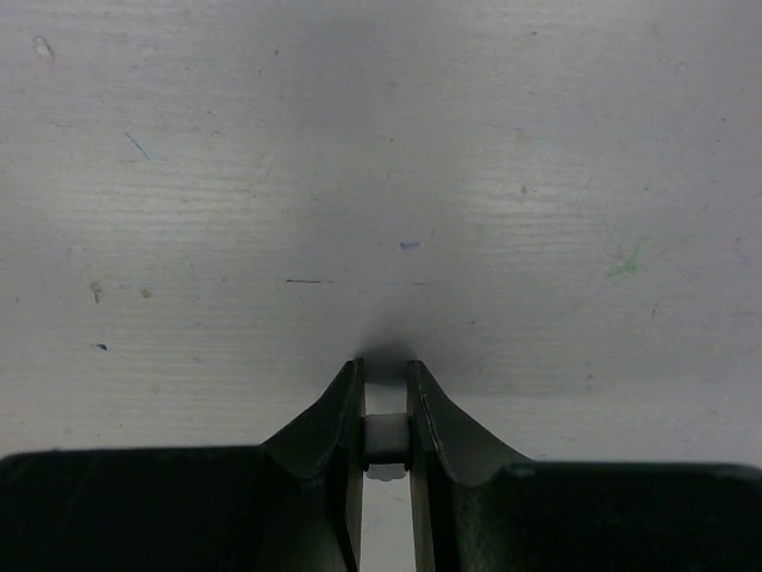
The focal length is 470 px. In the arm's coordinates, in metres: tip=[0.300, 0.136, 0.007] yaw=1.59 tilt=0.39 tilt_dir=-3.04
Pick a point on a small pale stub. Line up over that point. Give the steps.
Small pale stub: pixel (386, 472)
Spot straight below the gripper: (386, 349)
Offset right in the image ≈ 0.002 m
Offset up in the image ≈ -0.012 m
Image right, in the arm's axes = (cos(yaw), sin(yaw)) = (cos(1.59), sin(1.59)) = (-0.019, 1.000)
Image up, in the arm's axes = (-sin(yaw), cos(yaw)) = (-1.000, -0.019)
Move = offset right * image right + offset up * image up = 0.002 * (-0.019, 1.000) + (-0.012) * (-1.000, -0.019) = (0.012, 0.002) m
Goal = tip + move = (0.300, 0.136) + (0.012, 0.002) = (0.312, 0.138) m
Distance to move = sqrt(0.012^2 + 0.002^2) = 0.012 m
Lined up before the move (within 0.02 m)? 0.012 < 0.02, so yes
